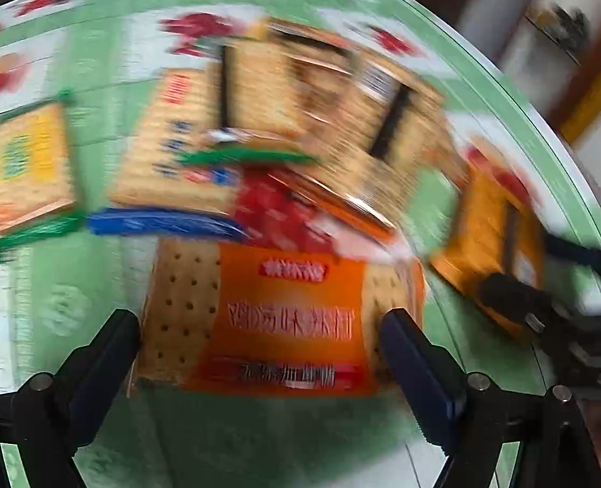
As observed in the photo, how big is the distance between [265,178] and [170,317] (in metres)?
0.090

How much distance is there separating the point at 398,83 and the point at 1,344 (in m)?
0.244

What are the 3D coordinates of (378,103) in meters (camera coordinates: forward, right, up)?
(0.165, 0.044, 0.075)

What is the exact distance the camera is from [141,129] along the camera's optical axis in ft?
0.470

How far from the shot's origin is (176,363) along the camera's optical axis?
0.103 meters

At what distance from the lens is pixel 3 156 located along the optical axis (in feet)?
0.381

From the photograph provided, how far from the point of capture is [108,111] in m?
0.170

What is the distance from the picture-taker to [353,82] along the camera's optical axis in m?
0.168

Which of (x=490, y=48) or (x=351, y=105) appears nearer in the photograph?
(x=351, y=105)

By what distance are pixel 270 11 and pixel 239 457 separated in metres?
0.370

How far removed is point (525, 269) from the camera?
0.164 meters

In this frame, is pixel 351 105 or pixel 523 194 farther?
pixel 523 194

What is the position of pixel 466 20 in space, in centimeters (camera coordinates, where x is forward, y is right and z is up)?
(118.3, 84.4, 103.5)

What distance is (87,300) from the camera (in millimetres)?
118

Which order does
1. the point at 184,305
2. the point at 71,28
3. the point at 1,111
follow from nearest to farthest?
the point at 184,305 → the point at 1,111 → the point at 71,28

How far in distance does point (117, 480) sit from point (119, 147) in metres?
0.165

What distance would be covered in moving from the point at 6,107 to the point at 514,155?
16.78 inches

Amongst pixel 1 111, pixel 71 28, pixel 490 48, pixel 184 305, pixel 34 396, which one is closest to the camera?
pixel 34 396

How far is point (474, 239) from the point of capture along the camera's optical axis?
16.3 cm

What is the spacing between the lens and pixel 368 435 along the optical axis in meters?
0.121

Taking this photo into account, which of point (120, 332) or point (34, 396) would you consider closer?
point (34, 396)

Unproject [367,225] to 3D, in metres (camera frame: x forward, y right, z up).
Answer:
(0.155, 0.032, 0.008)

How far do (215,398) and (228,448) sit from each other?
0.021 m
